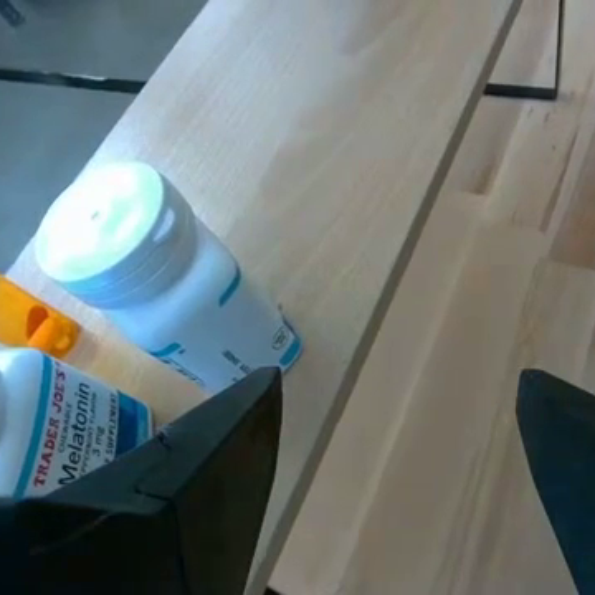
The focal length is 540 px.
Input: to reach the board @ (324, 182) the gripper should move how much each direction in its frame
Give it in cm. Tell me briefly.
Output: Move the gripper 2.7cm left, 2.4cm up and 14.2cm forward.
